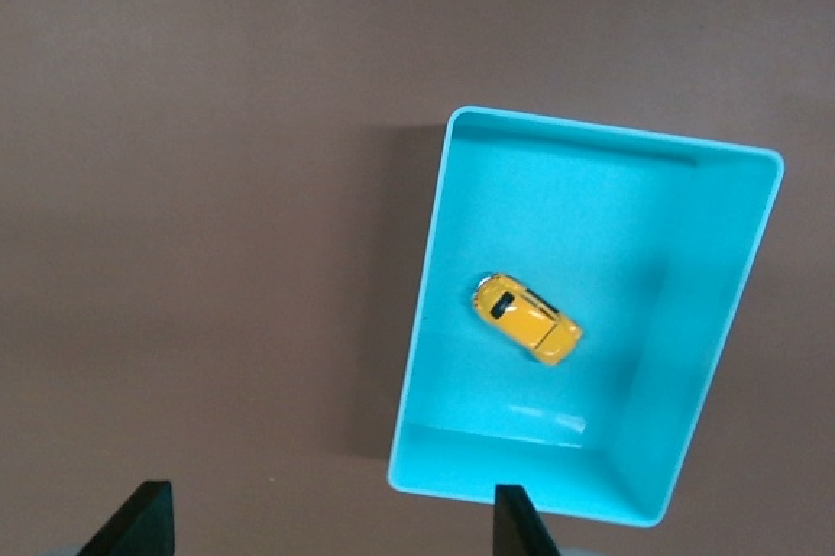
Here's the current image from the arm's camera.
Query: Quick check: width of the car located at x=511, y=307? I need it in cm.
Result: Around 4.5 cm
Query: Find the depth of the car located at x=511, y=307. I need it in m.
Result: Around 0.496 m
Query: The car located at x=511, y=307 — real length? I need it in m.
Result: Around 0.103 m
